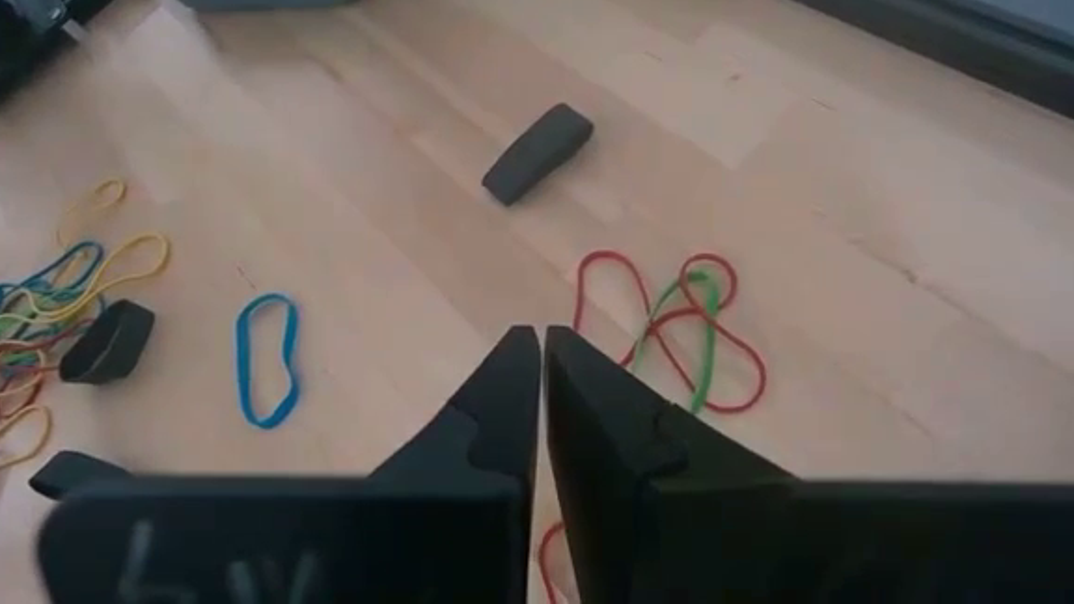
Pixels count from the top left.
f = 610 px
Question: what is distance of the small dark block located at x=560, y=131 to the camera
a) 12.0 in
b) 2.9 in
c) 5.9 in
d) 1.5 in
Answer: a

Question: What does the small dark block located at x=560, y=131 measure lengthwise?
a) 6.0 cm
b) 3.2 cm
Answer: a

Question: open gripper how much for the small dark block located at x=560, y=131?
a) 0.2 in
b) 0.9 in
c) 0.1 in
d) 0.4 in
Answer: b

